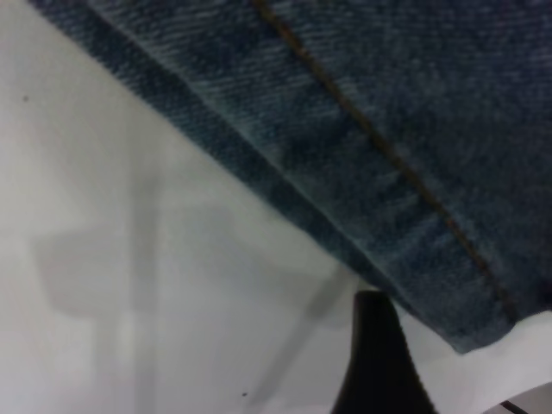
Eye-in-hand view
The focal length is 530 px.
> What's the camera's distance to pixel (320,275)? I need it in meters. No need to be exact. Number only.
0.12
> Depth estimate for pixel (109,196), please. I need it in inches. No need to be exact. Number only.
4
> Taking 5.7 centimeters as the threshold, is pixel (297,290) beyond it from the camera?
Yes
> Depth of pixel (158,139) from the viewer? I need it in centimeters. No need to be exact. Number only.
9
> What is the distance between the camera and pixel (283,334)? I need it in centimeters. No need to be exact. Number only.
13
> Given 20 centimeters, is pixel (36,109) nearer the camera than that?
Yes
